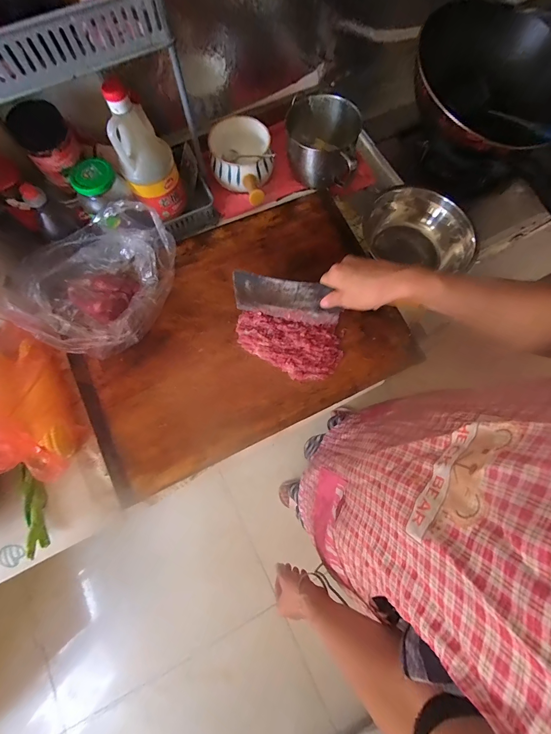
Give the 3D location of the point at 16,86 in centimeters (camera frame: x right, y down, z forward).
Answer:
(-26.6, -28.9, 30.8)

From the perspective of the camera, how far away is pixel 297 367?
0.484 m

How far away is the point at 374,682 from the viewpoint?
0.913 ft

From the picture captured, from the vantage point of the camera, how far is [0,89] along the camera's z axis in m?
0.303

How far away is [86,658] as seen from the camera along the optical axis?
1195 mm

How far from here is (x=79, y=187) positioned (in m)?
0.445

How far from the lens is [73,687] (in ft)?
3.682

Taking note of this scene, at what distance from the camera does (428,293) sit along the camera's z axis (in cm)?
33.1

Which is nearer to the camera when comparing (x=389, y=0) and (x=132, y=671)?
(x=389, y=0)

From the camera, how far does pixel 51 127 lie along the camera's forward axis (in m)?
0.438

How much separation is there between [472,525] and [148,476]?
404 millimetres

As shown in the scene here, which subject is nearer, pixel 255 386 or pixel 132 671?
pixel 255 386

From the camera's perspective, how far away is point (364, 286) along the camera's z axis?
0.357 metres

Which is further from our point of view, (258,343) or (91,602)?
(91,602)

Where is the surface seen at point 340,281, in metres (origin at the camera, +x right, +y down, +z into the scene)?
(0.081, -0.107, 0.372)

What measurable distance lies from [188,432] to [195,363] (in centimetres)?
10.9

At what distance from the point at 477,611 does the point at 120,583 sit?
5.460 ft

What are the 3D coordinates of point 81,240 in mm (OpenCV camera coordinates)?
(-303, -198, 467)

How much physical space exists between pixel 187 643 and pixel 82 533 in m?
1.134

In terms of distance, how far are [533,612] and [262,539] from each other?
1257mm

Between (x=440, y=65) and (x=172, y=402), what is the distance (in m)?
0.843

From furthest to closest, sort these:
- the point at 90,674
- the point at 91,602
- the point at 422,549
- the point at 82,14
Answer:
the point at 91,602 > the point at 90,674 > the point at 82,14 > the point at 422,549

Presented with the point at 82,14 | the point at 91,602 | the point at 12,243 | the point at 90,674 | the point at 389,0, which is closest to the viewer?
the point at 82,14
